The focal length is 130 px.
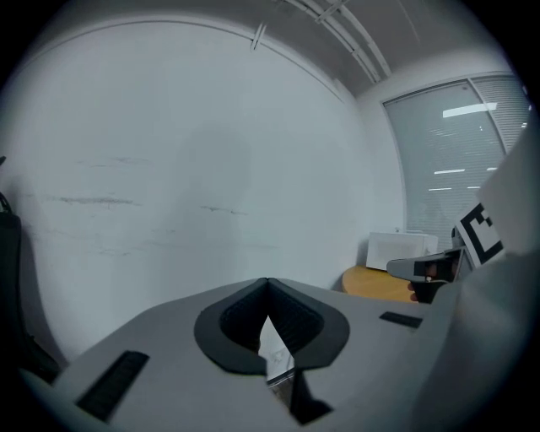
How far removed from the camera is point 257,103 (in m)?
0.403

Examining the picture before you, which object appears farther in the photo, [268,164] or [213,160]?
[268,164]

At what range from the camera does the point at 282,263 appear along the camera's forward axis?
1.476 ft

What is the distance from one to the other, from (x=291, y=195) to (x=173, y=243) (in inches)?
16.24

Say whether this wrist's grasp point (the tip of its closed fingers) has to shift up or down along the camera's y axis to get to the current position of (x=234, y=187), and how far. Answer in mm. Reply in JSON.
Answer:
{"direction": "up", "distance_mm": 138}

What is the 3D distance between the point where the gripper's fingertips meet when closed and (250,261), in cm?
30.0

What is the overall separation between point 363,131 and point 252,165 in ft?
4.568

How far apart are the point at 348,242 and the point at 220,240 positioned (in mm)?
741

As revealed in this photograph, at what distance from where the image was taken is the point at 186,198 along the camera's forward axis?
11.75 inches

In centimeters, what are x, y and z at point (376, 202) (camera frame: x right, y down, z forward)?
(103.2, -12.9, 100.8)

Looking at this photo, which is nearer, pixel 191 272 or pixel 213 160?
pixel 191 272

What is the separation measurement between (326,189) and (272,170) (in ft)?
1.035

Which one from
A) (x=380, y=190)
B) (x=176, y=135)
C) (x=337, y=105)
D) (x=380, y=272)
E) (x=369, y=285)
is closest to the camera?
(x=176, y=135)

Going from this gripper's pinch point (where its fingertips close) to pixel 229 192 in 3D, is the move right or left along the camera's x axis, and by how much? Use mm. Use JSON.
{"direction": "left", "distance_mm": 125}

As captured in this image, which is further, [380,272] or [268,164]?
[380,272]

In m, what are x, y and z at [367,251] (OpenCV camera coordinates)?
(0.823, 0.299, 0.893)

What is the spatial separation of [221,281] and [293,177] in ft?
1.442

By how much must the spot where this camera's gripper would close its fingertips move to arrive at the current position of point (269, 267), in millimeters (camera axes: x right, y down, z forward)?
(-7, 123, 313)

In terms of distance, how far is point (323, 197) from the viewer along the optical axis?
0.574m

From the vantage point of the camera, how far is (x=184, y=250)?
294 mm

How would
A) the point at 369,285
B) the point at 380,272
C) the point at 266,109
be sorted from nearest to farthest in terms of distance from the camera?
the point at 266,109 → the point at 369,285 → the point at 380,272

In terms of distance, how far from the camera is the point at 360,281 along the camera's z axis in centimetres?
55.7

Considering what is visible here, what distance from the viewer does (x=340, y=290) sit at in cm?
69.1

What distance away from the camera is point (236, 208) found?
1.211 feet

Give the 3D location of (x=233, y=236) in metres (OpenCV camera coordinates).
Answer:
(-0.106, 0.060, 0.363)

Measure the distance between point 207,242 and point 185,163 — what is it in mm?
226

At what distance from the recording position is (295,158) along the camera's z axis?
1.607 feet
